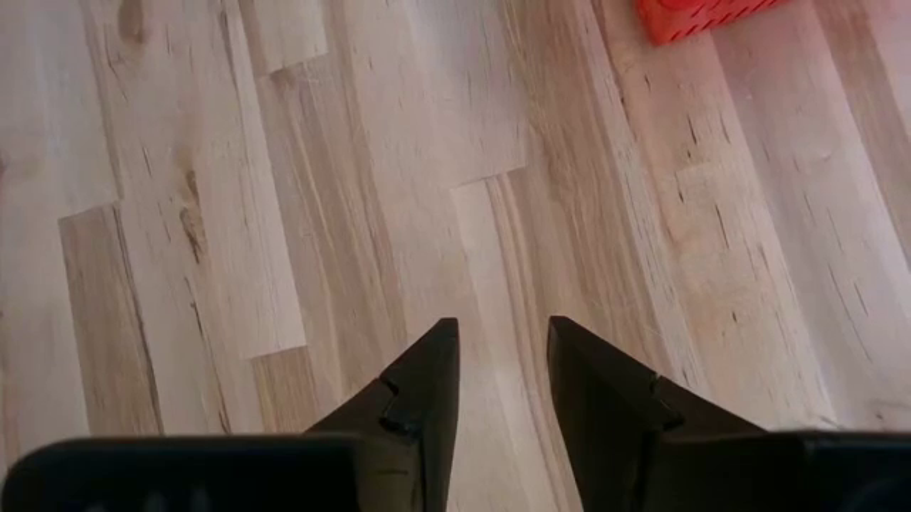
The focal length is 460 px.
how much do we translate the arm in the plane normal to the approach direction to target the red basket at (665, 27)
Answer in m. Number only. Positive means right and down.
(0.074, -0.079)

How far away along the pointing direction is the red basket at (665, 27) from the gripper fingertips (m)? Number only.
0.121

